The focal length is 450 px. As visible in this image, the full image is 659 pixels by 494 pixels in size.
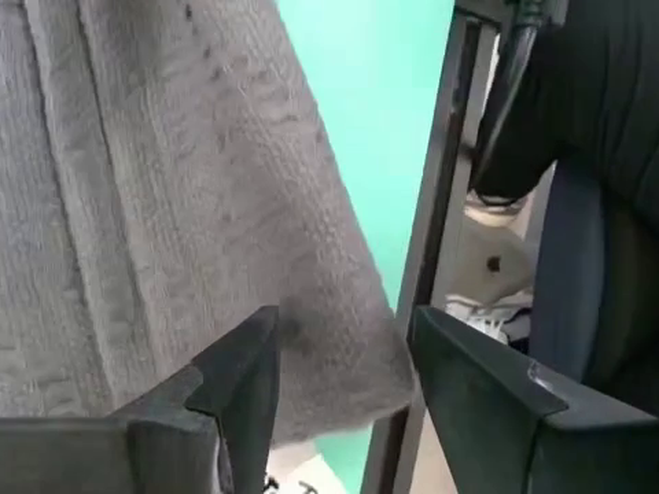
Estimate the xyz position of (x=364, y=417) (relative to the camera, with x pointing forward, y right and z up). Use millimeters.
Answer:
(113, 9, -43)

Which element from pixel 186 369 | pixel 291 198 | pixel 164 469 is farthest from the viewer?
pixel 291 198

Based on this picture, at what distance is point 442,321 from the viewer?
0.316 feet

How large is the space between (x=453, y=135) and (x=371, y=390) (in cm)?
8.7

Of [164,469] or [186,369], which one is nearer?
[164,469]

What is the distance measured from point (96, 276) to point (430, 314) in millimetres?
91

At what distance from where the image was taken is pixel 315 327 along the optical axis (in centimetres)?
11.1

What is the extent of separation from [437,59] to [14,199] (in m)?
0.14

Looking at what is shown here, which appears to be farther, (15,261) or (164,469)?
(15,261)

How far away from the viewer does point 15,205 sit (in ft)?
0.40

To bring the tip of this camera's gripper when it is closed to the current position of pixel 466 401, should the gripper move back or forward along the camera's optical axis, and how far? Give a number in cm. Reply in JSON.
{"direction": "back", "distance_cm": 3.0}

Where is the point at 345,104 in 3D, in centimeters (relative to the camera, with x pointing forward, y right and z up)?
(13.8, 0.5, 4.4)

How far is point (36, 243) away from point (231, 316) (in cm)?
6.2

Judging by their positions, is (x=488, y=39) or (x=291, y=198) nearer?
(x=291, y=198)

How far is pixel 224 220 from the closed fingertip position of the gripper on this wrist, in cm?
4.3

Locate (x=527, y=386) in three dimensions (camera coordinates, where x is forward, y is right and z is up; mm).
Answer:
(67, 30, -21)

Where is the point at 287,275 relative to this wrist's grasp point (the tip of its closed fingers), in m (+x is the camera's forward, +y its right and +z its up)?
(0.002, -0.015, 0.013)

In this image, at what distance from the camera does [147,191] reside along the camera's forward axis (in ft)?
0.40

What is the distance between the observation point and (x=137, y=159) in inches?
4.75

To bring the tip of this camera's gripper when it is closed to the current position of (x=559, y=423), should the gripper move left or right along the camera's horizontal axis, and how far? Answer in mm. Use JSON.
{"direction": "right", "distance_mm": 25}

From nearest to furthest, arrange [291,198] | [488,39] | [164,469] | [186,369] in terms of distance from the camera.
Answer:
[164,469]
[186,369]
[291,198]
[488,39]

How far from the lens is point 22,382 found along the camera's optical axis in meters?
0.12

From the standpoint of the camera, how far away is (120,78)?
0.12 m

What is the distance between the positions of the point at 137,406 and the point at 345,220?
0.06 m

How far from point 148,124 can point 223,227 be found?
0.116 feet

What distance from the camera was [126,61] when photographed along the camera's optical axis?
118mm

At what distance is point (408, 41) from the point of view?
14.5 centimetres
